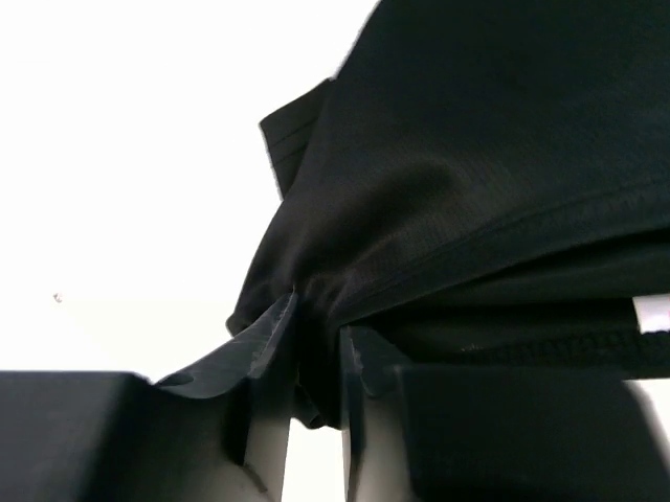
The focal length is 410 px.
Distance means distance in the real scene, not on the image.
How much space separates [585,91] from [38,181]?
0.24 meters

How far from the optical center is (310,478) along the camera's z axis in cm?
20.3

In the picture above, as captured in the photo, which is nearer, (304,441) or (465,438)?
(465,438)

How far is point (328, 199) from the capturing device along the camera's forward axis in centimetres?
14.0

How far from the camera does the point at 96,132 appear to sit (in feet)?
0.65

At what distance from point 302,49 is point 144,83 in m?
0.08

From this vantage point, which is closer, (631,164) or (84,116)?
(631,164)

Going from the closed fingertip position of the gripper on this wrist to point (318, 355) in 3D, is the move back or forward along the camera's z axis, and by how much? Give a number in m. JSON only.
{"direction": "back", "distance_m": 0.024}

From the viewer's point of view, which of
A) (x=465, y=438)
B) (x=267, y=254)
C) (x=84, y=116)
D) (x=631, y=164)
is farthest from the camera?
(x=84, y=116)

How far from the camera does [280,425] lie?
104 millimetres

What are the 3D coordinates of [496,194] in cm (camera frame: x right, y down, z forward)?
(4.6, -1.8, 11.2)

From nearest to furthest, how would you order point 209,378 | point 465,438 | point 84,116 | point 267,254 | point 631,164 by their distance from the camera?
point 465,438 → point 209,378 → point 631,164 → point 267,254 → point 84,116

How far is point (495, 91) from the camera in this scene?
0.412 ft

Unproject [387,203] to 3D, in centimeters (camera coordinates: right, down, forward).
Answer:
(1.8, -1.7, 12.7)

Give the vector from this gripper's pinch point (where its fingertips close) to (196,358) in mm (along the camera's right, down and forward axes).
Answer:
(-62, 34, 57)

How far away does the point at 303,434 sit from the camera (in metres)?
0.20

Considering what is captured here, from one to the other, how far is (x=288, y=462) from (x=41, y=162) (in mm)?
198

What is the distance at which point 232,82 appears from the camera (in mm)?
182

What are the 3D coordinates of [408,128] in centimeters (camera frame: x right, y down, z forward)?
(2.5, -4.2, 13.1)

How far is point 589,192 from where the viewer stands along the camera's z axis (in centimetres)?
10.5

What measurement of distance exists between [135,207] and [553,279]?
184 mm

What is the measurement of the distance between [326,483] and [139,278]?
0.14m

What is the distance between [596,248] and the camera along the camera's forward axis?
0.12 m

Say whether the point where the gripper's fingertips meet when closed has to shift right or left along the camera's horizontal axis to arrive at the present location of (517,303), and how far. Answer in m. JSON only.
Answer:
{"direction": "right", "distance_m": 0.064}

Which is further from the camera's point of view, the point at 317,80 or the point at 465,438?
the point at 317,80

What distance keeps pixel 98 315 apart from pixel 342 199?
0.515ft

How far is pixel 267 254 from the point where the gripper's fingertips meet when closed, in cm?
2.7
